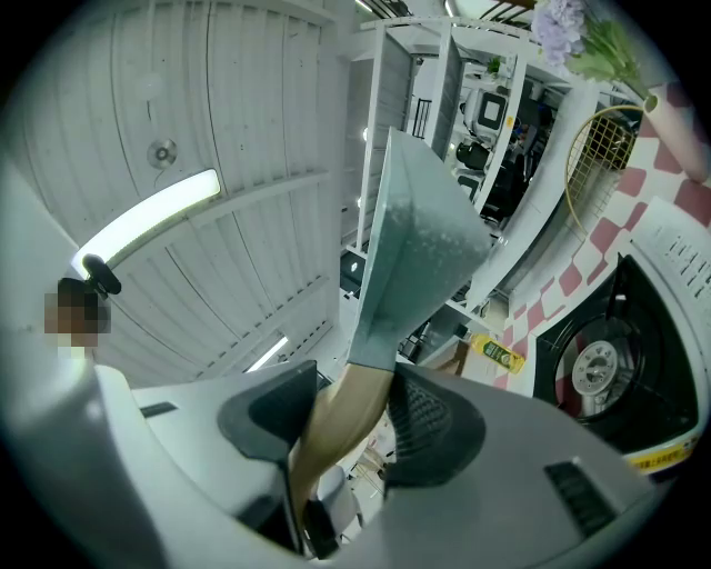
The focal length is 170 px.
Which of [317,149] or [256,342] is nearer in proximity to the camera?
[317,149]

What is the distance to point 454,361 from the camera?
1.966m

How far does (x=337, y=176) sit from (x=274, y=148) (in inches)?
34.91

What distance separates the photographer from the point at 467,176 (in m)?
0.851

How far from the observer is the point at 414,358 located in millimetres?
3975

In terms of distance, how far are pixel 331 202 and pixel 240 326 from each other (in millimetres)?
2275

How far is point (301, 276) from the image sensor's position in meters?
2.869

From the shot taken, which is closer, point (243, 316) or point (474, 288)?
point (474, 288)

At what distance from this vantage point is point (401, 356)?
4041 mm

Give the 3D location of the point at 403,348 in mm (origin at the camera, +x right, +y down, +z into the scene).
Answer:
(1344, 1785, 4222)

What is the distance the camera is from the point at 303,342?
4155mm

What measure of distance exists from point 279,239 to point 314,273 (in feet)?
3.782

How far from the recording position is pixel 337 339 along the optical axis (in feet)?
14.302

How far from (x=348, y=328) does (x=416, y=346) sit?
193.9 centimetres

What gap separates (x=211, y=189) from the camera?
899mm

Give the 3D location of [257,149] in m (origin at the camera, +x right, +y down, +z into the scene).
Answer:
(-0.949, -1.305, 1.259)

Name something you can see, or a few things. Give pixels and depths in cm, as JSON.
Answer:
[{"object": "handle", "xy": [339, 422], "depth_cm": 6.7}, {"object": "pan", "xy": [417, 245], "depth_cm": 5.2}]

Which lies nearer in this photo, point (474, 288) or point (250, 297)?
point (474, 288)
